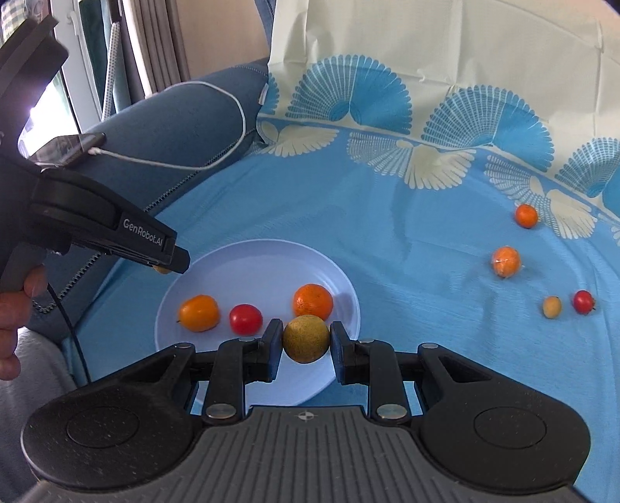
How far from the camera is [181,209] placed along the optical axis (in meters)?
0.41

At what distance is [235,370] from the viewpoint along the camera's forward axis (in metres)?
0.08

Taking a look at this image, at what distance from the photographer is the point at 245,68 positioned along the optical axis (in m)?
0.56

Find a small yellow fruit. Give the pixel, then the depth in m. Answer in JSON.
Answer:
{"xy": [551, 307], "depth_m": 0.247}

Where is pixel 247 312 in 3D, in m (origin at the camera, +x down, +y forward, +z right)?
(0.049, 0.263, -0.056)

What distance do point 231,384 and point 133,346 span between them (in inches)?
10.46

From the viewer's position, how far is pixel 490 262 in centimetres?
31.9

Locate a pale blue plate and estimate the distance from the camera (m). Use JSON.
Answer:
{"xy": [252, 263], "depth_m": 0.328}

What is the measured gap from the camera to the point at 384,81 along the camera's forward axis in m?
0.48

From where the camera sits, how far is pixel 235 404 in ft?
0.20

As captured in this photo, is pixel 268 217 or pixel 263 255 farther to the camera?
pixel 268 217

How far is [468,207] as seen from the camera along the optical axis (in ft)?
1.30

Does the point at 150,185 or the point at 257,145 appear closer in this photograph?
the point at 150,185

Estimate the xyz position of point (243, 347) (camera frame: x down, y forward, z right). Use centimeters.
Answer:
(3.0, 9.3, -2.2)

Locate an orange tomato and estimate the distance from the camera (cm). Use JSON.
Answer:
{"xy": [198, 312], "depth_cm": 26.1}

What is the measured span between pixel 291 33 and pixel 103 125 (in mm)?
413

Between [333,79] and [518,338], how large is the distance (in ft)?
1.82

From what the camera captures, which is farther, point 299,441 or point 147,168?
point 147,168

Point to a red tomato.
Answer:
(583, 301)

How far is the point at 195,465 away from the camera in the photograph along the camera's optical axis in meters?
0.04

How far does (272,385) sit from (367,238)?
0.705 feet
